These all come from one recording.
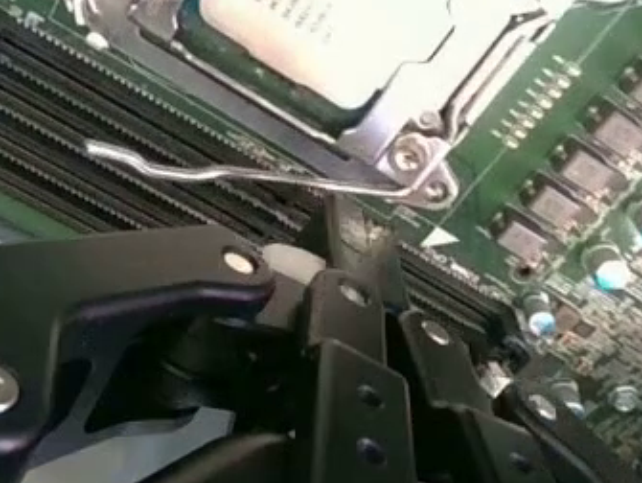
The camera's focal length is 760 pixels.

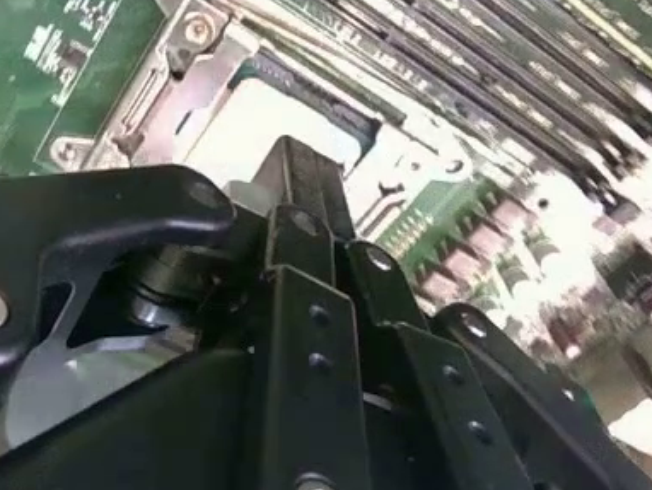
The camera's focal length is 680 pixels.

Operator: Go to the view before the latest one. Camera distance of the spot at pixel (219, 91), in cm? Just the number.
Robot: 16.2
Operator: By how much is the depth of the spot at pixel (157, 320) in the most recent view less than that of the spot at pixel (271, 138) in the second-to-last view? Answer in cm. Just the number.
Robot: 6.2
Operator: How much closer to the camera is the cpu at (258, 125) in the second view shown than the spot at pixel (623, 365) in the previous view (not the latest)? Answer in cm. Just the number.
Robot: 2.7
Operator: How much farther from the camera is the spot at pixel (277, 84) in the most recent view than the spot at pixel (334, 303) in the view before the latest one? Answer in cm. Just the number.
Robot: 5.8
